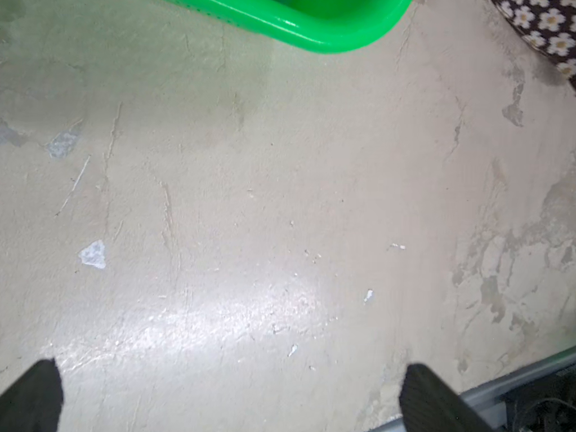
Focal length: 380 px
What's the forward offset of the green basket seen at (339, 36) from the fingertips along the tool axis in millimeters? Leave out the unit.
138
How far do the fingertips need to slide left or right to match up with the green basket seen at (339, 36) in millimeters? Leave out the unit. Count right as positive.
49
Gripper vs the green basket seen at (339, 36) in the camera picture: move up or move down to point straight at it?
up
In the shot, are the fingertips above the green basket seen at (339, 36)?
no
